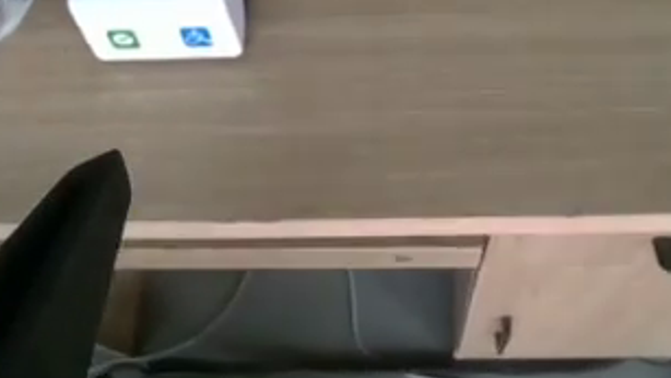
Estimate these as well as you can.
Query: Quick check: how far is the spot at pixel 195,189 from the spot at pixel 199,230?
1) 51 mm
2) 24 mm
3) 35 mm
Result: 2) 24 mm
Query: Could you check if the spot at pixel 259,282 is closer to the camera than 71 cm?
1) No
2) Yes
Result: 1) No
